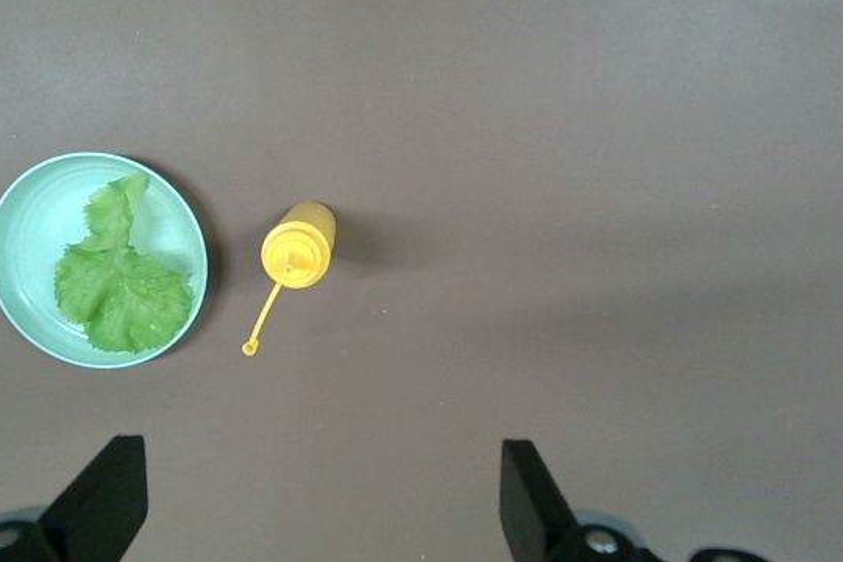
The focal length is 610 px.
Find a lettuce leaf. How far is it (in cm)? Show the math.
Location: (131, 302)
Edge pixels: (88, 205), (144, 350)
Size in the image = √((144 - 88)² + (350 - 205)²) = 155 px
True size ≈ 14.2 cm
Distance = focal length × true size / size in the image = 610 × 14.2 / 155 = 55.9 cm
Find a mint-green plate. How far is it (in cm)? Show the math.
Location: (38, 219)
Edge pixels: (96, 153), (96, 367)
Size in the image = 367 - 153 = 214 px
True size ≈ 19.7 cm
Distance = focal length × true size / size in the image = 610 × 19.7 / 214 = 56.2 cm
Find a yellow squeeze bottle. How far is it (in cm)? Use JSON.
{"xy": [297, 247], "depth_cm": 41.2}
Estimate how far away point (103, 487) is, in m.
0.13
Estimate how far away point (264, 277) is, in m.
0.57
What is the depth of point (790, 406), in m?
0.59
